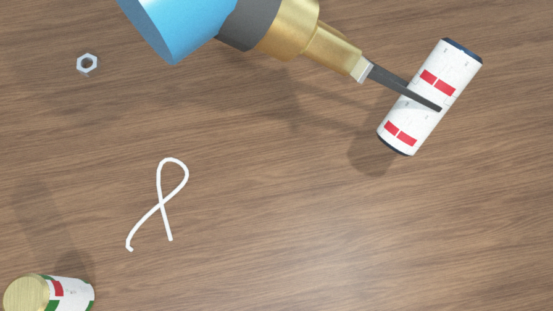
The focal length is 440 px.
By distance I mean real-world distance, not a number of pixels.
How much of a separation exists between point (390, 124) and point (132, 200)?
1.285ft

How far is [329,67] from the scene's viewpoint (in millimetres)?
420

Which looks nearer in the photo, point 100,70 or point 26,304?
point 26,304

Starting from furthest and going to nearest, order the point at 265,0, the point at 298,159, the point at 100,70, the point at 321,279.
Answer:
the point at 100,70 → the point at 298,159 → the point at 321,279 → the point at 265,0

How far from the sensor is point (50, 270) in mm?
631

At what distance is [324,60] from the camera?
41.1 centimetres

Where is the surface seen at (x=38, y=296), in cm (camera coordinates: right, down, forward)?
(-26.4, 15.6, 49.1)

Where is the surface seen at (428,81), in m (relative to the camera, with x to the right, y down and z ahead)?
(0.166, -0.081, 0.484)

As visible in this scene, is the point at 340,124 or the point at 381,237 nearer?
the point at 381,237

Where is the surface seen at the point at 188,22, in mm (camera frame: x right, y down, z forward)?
(-67, -101, 335)

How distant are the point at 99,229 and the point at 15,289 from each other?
0.16 m

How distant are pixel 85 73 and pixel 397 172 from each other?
1.702 ft

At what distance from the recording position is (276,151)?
2.242 feet

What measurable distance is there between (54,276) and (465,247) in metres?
0.55

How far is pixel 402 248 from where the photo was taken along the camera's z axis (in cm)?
63.5

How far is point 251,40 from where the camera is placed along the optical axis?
38.1 centimetres

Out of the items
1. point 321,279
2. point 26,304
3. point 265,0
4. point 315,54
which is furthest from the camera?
point 321,279

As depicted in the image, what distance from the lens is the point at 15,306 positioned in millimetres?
488

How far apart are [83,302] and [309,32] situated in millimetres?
455

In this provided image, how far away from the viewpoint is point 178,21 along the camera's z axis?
329 millimetres

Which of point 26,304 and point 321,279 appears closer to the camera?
point 26,304

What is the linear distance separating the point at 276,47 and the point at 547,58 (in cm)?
55.9

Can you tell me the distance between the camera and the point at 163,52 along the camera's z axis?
37.4 centimetres
